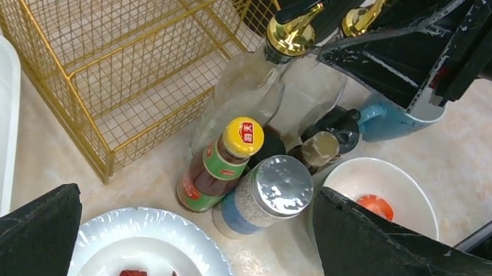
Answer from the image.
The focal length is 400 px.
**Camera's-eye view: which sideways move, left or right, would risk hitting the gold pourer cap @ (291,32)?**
right

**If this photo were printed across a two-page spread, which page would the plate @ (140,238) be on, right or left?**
left

